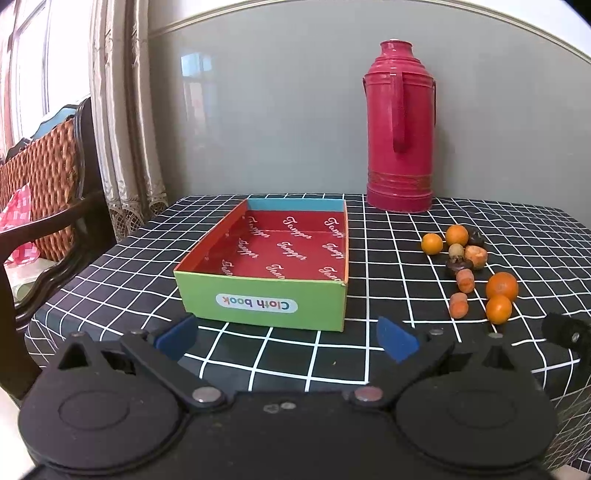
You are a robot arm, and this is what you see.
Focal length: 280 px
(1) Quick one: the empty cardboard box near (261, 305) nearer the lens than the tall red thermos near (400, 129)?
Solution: Yep.
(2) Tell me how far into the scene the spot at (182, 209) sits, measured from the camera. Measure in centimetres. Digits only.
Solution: 65.9
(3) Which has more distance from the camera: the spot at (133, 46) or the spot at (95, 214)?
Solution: spot at (95, 214)
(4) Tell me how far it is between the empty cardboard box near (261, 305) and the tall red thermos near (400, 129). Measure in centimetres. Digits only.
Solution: 40.5
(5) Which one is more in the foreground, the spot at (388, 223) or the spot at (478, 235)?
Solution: spot at (478, 235)
